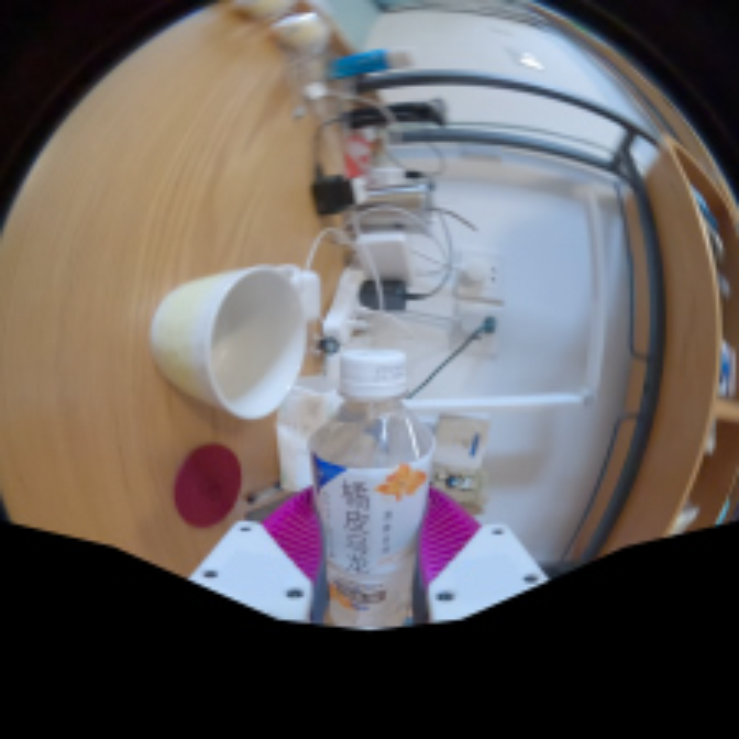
Of the point at (x=499, y=298) and the white cup at (x=225, y=334), the one with the larger depth is the point at (x=499, y=298).
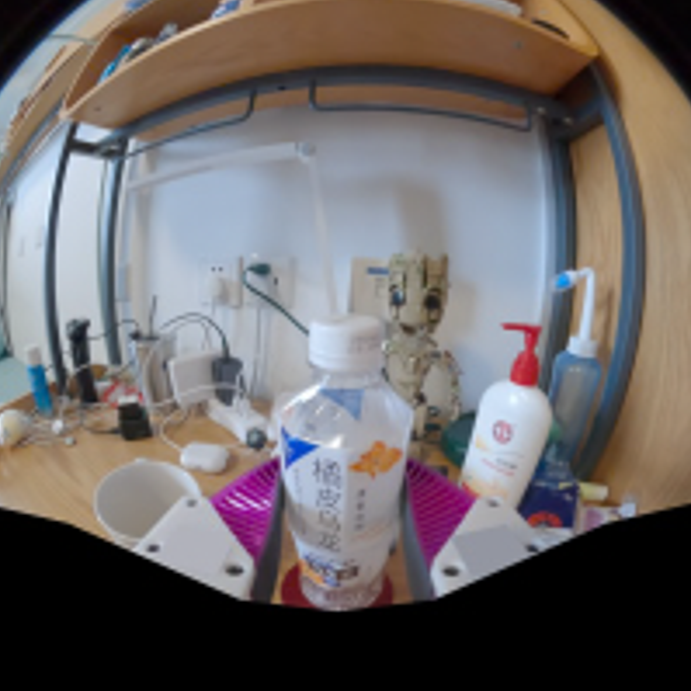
Of the point at (x=376, y=425) and the point at (x=446, y=244), the one with the larger depth is the point at (x=446, y=244).
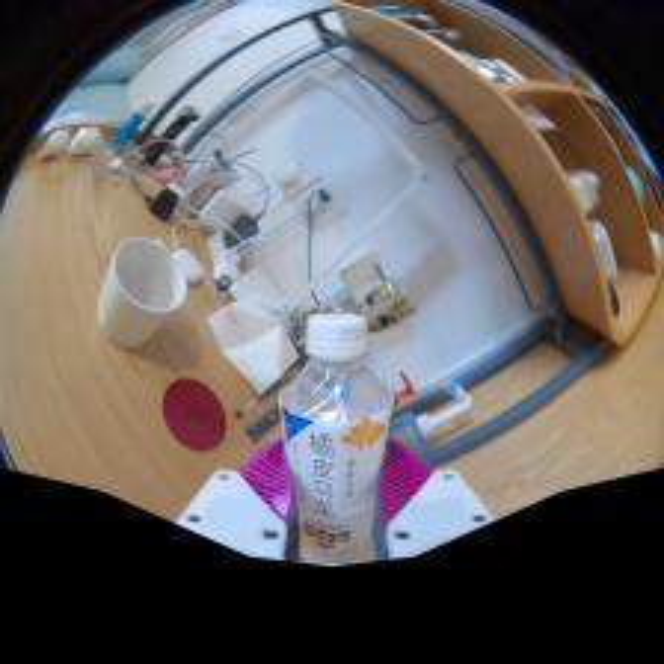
Of the white panel at (x=386, y=179) and the white mug at (x=140, y=291), the one with the larger depth is the white panel.
